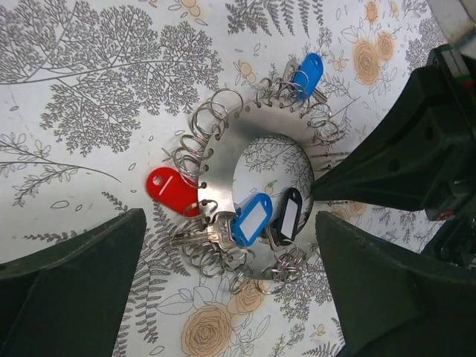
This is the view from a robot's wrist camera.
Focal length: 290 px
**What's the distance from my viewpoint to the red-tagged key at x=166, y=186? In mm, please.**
Around 184 mm

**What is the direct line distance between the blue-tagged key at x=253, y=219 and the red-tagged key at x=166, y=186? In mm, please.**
Around 68 mm

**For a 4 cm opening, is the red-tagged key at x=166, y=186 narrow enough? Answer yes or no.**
Yes

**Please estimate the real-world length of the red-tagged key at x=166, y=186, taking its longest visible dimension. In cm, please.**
Around 3.5 cm

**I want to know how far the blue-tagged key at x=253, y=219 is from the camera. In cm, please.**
Around 21.2 cm

